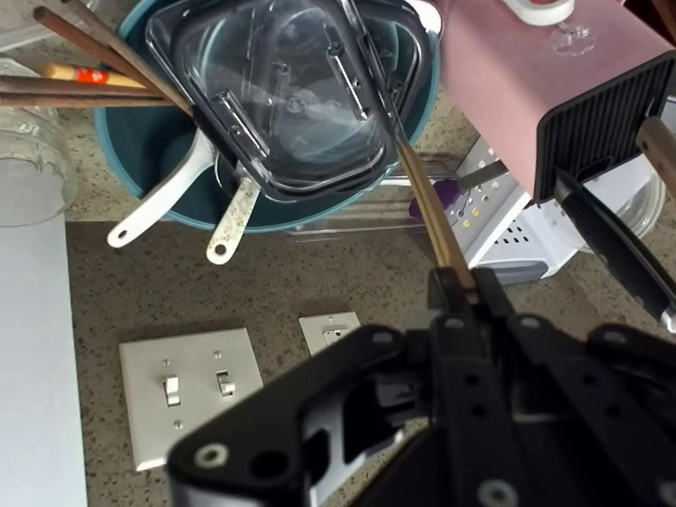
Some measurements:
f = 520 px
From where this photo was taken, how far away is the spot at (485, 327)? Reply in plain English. Relative to the camera, the spot at (485, 327) sits at a depth of 14.8 cm.
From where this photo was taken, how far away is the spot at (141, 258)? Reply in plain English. Relative to the camera, the spot at (141, 258) sits at a depth of 54.2 cm.
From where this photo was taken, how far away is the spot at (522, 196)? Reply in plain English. Relative to the camera, the spot at (522, 196) sits at a depth of 57.9 cm.
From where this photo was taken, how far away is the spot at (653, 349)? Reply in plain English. Relative to the camera, the spot at (653, 349) sits at a depth of 11.2 cm.
